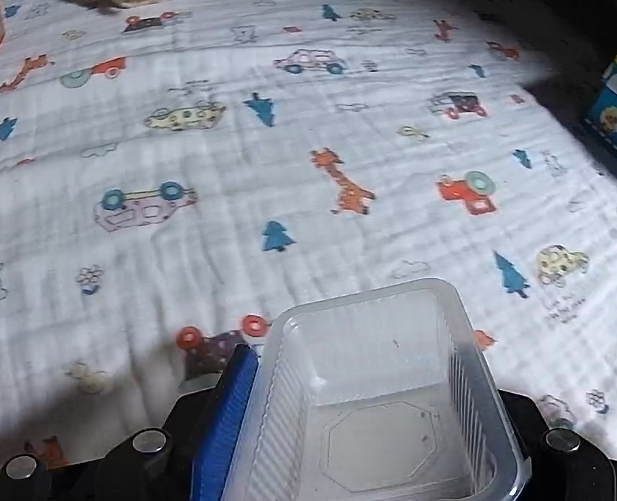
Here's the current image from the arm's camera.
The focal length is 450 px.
Check whether the distance from the camera to the surface at (593, 212) exceeds 42 cm. (Y/N) -> N
Camera-to-surface at (334, 207) range? (in centimetres) -> The z-distance from the camera to the surface at (334, 207) is 24.6 cm.
distance from camera to the surface at (386, 157)? (in centimetres) -> The camera sees the surface at (386, 157) at a depth of 27.7 cm.
I need to know if the surface at (82, 455) is closer than 8 cm to the camera. (Y/N) -> N
